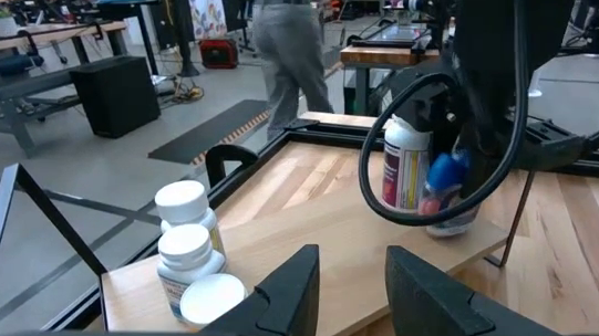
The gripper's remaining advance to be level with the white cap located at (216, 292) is 13 cm.
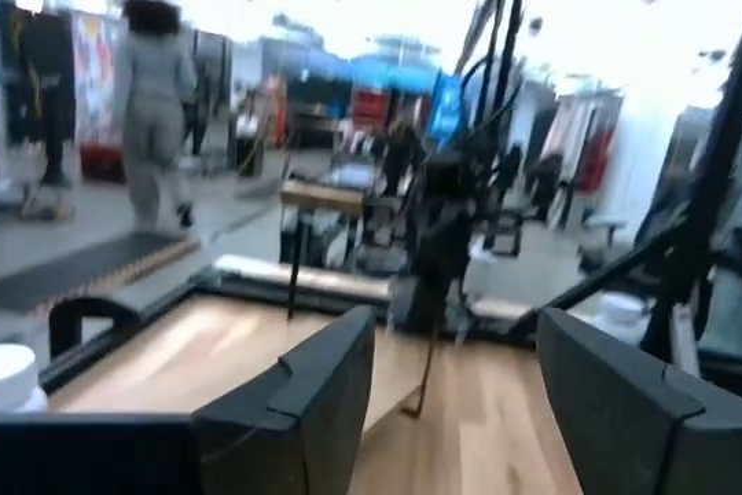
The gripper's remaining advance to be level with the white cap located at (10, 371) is 12 cm.
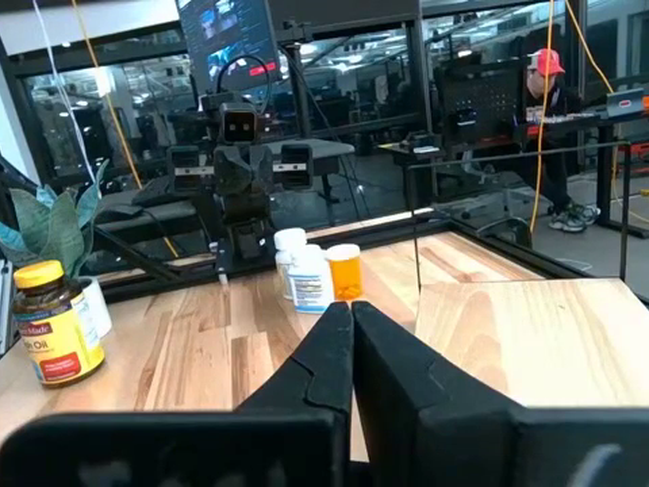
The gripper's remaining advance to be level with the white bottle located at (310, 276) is 41 cm.
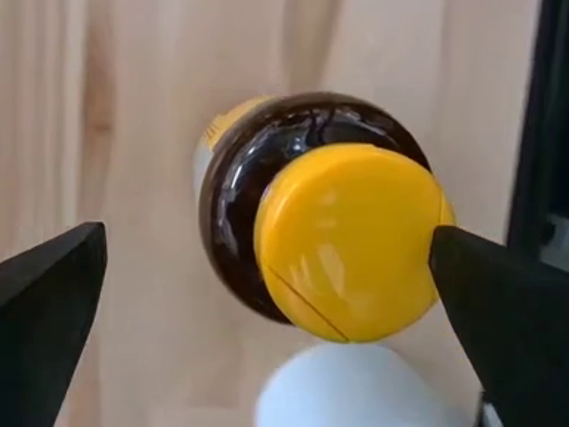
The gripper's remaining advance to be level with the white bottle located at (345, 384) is 10 cm.
